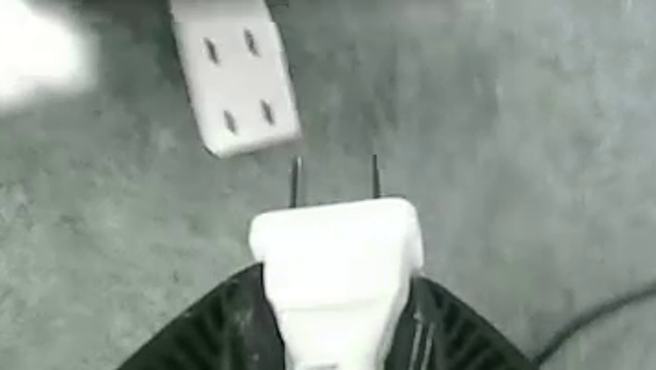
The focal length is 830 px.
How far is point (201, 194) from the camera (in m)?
0.273
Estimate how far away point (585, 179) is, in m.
0.313
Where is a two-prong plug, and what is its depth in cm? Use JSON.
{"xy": [335, 253], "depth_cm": 12.8}
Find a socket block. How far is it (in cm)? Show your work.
Pixel: (230, 70)
Edges: (186, 77), (283, 53)
Span in the image = sqrt((283 - 186)**2 + (77 - 53)**2) = 100 px
Real span ~ 3.0 cm
Distance from the camera = focal length * real span / span in the image = 830 * 3.0 / 100 = 24.9 cm
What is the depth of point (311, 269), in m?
0.127
